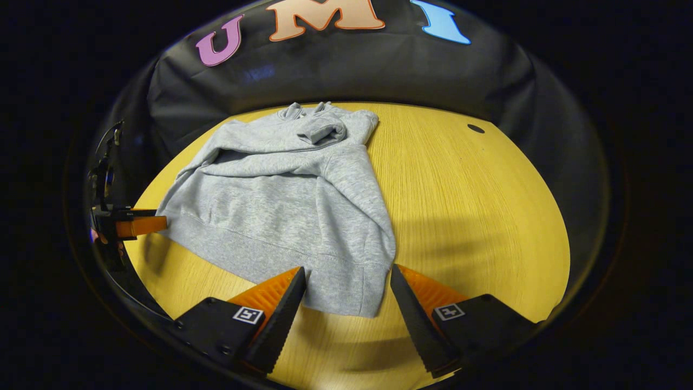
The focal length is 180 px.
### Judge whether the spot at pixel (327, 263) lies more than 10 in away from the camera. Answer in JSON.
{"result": false}

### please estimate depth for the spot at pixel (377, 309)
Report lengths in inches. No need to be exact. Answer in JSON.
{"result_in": 5}

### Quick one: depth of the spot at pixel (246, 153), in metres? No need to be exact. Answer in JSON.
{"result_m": 0.28}

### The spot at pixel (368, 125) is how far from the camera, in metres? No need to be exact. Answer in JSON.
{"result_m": 0.29}

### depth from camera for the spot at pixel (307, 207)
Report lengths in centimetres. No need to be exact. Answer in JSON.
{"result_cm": 20}

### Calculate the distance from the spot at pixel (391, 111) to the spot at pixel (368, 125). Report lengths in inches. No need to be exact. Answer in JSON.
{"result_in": 7}

